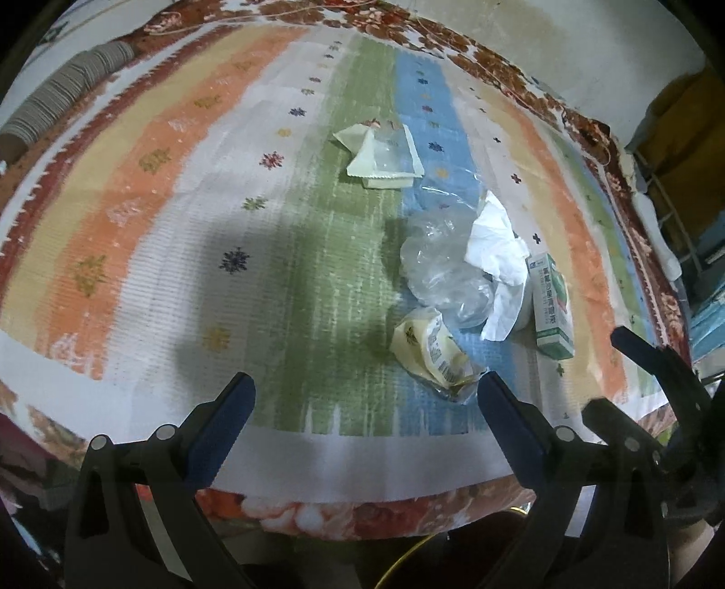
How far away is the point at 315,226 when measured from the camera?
0.727 feet

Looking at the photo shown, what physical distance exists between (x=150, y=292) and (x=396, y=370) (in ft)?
0.63

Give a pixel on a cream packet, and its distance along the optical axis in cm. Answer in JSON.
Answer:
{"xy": [383, 156], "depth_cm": 22.9}

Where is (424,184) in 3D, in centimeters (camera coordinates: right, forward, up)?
(6.5, 28.9, 12.9)

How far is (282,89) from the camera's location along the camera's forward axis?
0.30m

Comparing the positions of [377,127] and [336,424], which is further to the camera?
[377,127]

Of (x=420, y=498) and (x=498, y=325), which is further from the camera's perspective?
(x=498, y=325)

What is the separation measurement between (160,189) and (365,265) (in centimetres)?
20.5

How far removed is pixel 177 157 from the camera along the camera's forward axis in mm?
206

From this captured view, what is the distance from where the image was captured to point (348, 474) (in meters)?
0.16

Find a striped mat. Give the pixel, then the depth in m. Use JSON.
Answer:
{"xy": [181, 272], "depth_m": 0.172}

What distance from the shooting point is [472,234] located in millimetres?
153

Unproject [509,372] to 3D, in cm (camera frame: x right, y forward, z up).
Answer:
(12.9, 22.3, -6.6)

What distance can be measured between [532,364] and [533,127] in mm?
687

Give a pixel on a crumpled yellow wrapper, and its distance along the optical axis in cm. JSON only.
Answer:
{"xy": [433, 349], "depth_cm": 18.8}

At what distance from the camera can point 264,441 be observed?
0.15 m

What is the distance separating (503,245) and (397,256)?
0.10 meters

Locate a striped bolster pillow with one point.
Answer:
(64,91)

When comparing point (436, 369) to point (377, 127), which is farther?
point (377, 127)

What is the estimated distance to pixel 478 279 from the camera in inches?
6.62

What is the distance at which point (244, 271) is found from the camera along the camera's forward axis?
18.8cm

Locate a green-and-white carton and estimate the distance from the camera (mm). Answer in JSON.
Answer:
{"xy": [551, 304], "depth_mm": 223}
